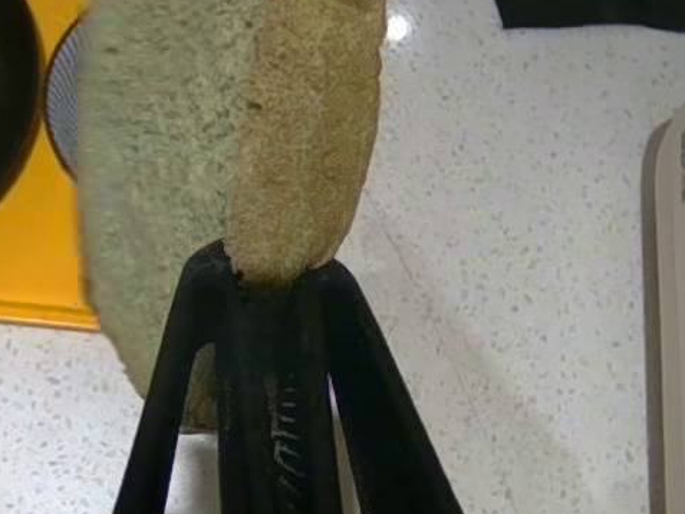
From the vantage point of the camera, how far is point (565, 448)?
428mm

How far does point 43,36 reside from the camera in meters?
0.437

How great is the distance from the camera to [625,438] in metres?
0.435

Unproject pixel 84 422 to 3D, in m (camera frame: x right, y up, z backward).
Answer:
(-0.111, -0.071, -0.386)

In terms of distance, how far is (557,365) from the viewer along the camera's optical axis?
440 mm

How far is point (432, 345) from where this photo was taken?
1.413 ft

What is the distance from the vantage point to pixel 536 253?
45.7 centimetres

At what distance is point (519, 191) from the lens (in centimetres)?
46.6

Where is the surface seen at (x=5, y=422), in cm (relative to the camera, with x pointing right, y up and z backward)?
(-14.4, -7.1, -37.9)

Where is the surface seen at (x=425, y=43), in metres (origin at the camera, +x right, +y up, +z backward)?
(0.038, 0.105, -0.483)

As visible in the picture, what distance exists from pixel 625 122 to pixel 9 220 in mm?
301

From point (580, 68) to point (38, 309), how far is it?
0.959 ft

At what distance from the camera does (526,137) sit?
0.476 metres

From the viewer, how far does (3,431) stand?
377 millimetres
